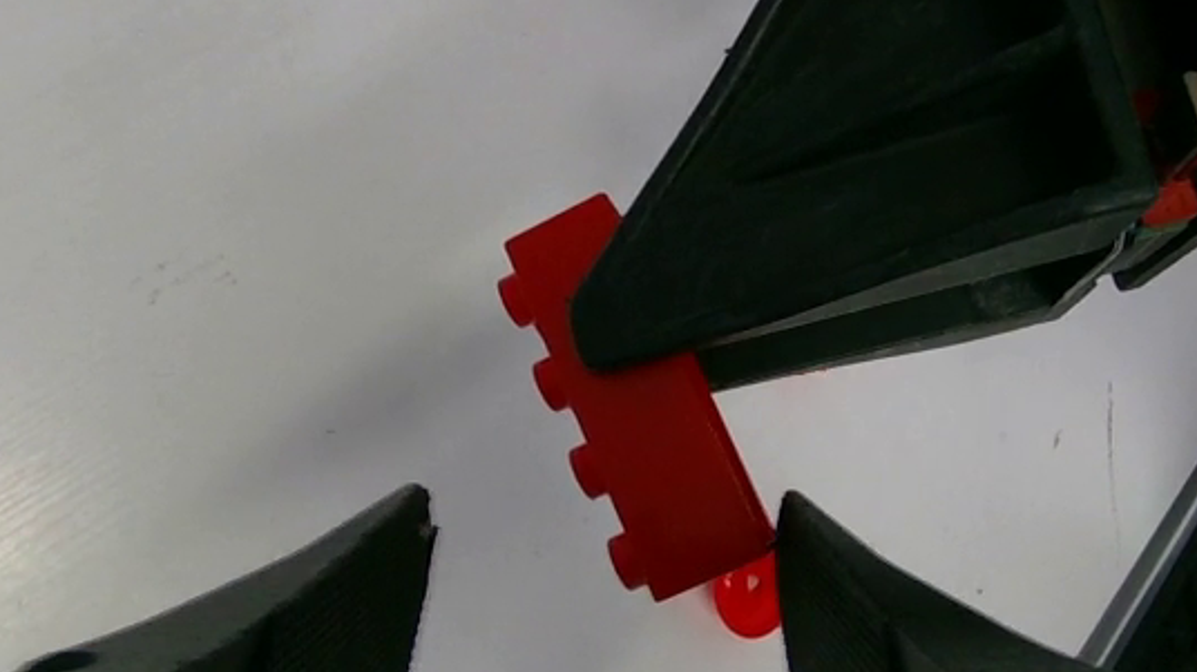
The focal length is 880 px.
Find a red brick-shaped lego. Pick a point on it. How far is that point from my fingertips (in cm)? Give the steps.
Where the fingertips would meet: at (598, 502), depth ≈ 14.9 cm
Red brick-shaped lego: at (659, 449), depth ≈ 13.5 cm
Ahead = object depth - fingertip depth = 13.5 - 14.9 = -1.4 cm
Right of the fingertips ≈ 1.0 cm
Down from the fingertips ≈ -1.0 cm
Straight-line distance = √(ahead² + right² + down²) = √((-1.4)² + 1.0² + (-1.0)²) = 2.0 cm
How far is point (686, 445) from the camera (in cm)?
13.4
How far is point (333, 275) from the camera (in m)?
0.29
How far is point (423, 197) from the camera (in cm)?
30.6
